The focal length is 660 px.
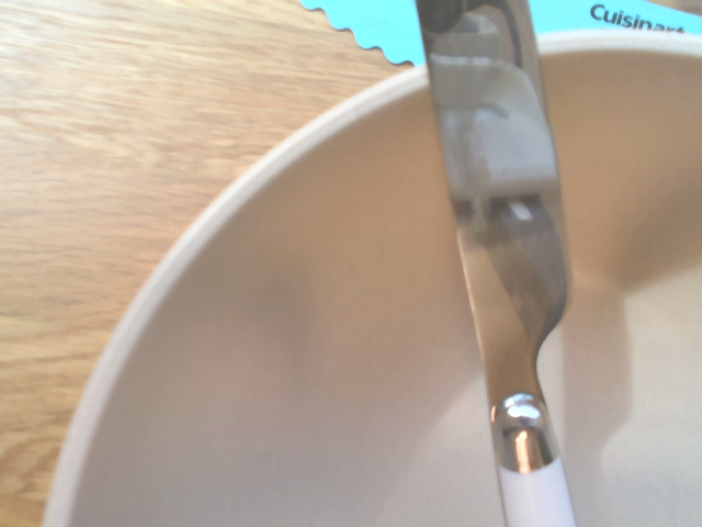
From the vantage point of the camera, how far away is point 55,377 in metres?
0.198

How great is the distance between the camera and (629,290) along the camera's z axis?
0.185 m

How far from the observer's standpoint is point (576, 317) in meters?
0.190

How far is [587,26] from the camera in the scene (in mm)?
210

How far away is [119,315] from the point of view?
20.1cm

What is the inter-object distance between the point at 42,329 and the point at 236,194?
0.108m

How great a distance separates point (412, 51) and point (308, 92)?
3.5cm

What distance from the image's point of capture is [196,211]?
20.4 centimetres

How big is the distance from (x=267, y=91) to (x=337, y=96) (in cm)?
2.2

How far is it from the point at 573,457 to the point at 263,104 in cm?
13.8

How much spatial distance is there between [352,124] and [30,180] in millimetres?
126

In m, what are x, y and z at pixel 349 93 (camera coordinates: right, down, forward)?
(-0.001, -0.051, 0.208)

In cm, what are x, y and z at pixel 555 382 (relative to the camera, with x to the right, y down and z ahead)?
(5.8, 3.6, 19.0)

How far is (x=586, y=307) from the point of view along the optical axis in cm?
18.9

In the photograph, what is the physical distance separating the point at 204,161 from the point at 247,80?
29 millimetres

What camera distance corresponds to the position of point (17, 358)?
0.651ft

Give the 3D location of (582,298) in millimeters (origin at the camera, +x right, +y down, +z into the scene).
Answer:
(65, 11, 188)

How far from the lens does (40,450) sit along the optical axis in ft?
0.646
